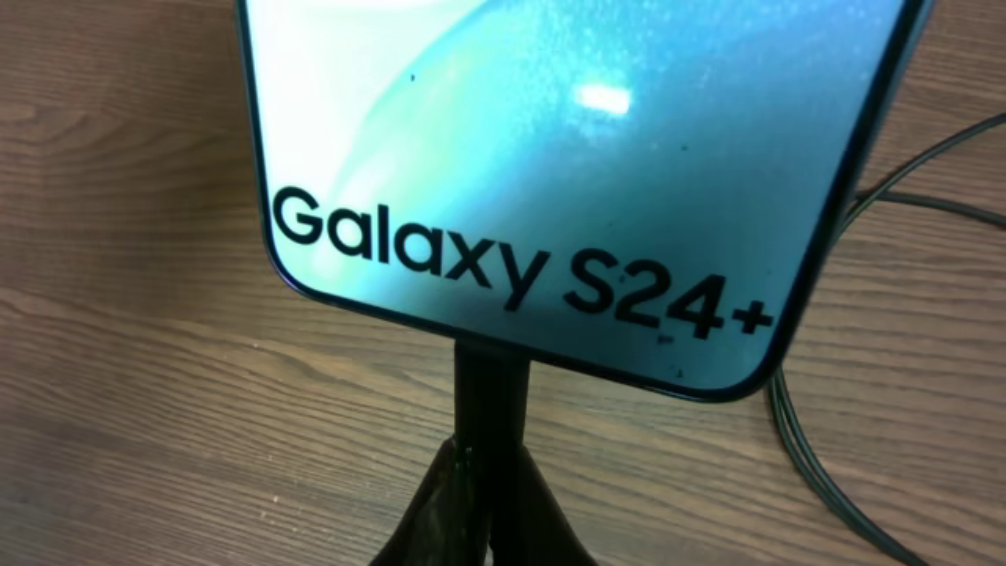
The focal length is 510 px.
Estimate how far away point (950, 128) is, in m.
0.283
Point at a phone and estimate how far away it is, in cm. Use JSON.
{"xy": [560, 167], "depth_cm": 5.9}
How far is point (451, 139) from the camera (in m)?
0.061
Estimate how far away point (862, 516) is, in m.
0.253
